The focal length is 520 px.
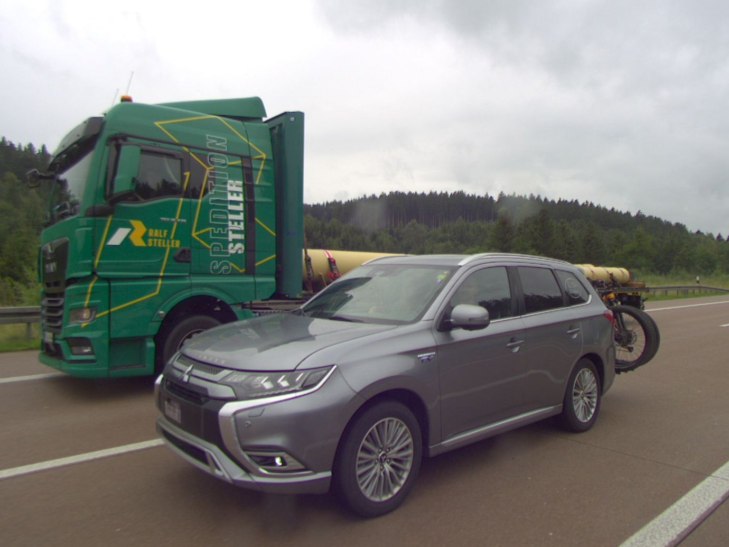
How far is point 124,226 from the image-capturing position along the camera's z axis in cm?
647

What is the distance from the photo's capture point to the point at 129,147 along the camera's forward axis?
6.91 metres

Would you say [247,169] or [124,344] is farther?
[247,169]

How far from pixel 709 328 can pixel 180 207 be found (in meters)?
13.6

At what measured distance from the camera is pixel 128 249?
6335 millimetres

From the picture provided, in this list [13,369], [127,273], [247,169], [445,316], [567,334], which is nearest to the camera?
[445,316]

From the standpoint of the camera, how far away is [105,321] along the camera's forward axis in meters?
7.01

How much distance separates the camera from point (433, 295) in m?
5.63

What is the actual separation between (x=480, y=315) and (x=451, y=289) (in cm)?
134

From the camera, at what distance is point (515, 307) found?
15.6 feet

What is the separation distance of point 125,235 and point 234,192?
1509mm

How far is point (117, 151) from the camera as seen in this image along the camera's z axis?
24.6 feet

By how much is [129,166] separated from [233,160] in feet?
4.56

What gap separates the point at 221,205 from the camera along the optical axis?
22.5 feet

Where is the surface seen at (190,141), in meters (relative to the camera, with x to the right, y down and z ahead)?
(-2.25, -1.63, 6.72)

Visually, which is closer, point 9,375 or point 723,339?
point 9,375

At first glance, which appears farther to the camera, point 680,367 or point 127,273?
point 680,367

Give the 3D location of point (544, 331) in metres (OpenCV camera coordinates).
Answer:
(1.57, 0.48, 4.60)

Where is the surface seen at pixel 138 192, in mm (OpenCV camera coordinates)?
(-2717, -937, 6264)

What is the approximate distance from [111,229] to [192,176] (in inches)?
52.3

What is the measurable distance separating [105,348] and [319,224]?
338cm

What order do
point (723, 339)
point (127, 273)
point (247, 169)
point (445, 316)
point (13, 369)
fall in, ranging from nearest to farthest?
point (445, 316) → point (127, 273) → point (247, 169) → point (13, 369) → point (723, 339)

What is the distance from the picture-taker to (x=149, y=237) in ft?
20.6
